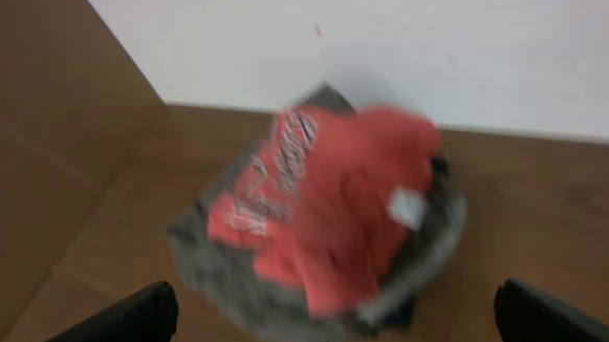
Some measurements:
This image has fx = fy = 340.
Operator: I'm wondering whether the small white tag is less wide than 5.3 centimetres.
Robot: yes
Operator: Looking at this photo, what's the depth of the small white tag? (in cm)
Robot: 36.6 centimetres
